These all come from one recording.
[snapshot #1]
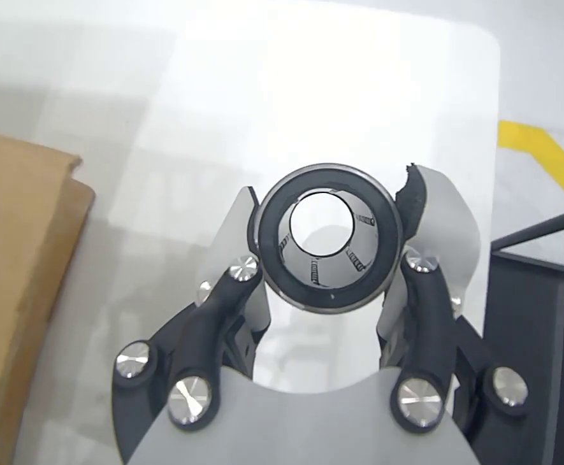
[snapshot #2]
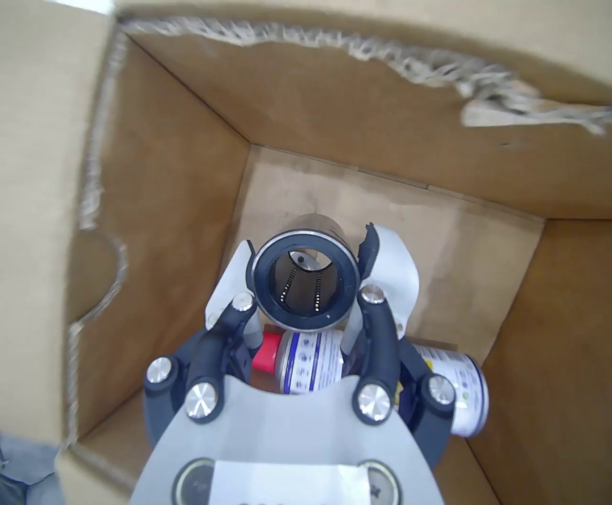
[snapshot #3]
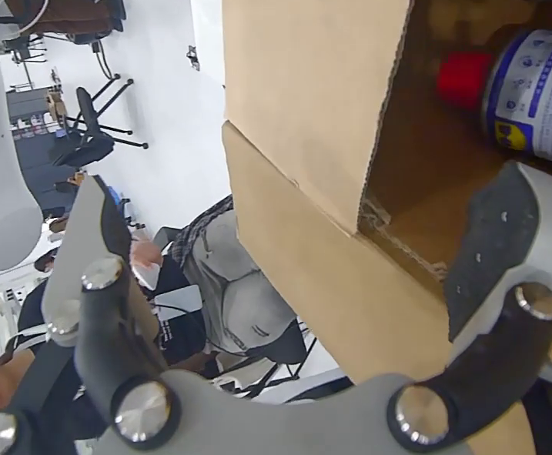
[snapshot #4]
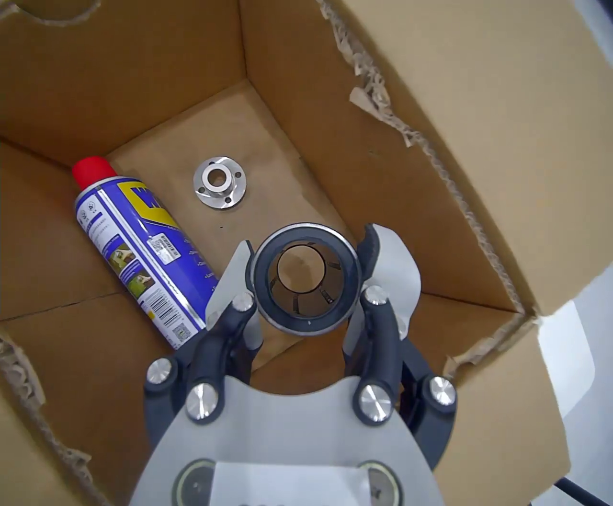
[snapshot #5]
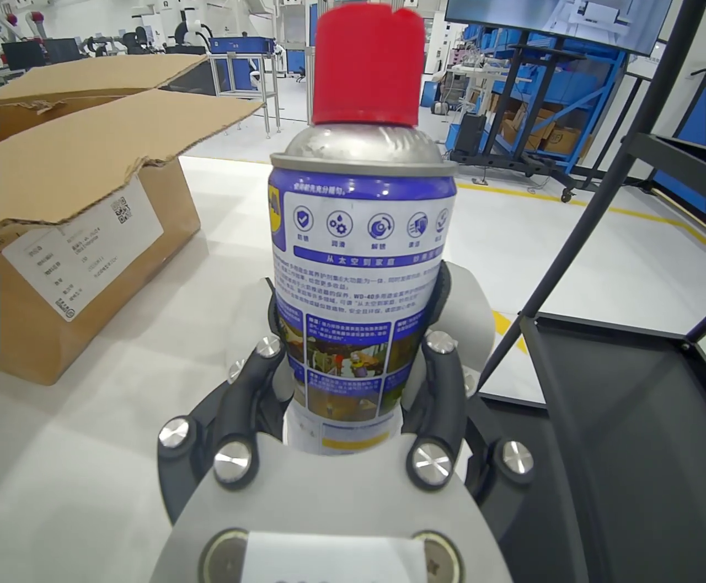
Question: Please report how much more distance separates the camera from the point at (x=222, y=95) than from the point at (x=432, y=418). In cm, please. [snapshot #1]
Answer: 22.6 centimetres.

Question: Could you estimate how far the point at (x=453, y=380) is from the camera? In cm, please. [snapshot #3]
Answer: 6.5 centimetres.

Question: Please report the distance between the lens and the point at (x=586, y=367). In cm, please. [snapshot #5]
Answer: 45.7 centimetres.

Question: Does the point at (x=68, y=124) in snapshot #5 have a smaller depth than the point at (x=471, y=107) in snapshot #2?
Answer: No.

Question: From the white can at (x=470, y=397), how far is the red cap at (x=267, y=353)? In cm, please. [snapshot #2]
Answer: 16.4 centimetres.

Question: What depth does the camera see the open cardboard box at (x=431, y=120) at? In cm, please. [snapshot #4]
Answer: 10.7 centimetres.

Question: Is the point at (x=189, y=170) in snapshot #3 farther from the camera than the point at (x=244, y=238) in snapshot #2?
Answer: Yes.

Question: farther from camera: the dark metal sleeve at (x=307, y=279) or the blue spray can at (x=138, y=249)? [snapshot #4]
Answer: The dark metal sleeve.

